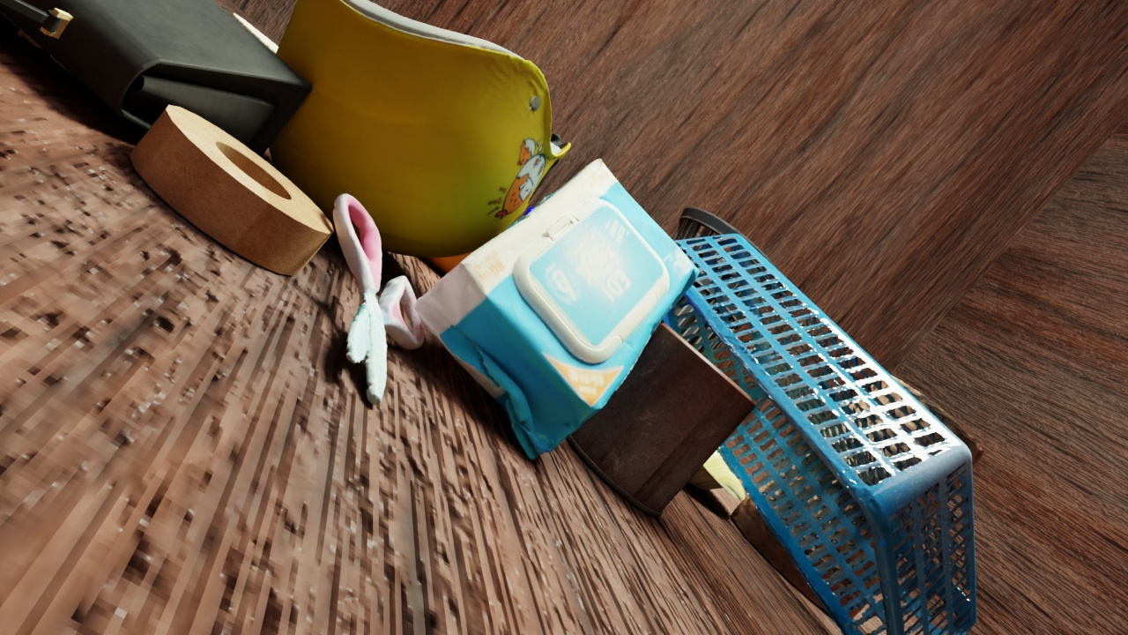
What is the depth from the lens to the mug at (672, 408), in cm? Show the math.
Edge pixels: (712, 365), (609, 486)
True span across the view ≈ 11.5 cm
Apparent span = √((712 − 609)² + (486 − 365)²) = 159 px
Focal length ≈ 810 px
Depth = focal length × true span ÷ apparent span = 810 × 11.5 ÷ 159 = 58.6 cm
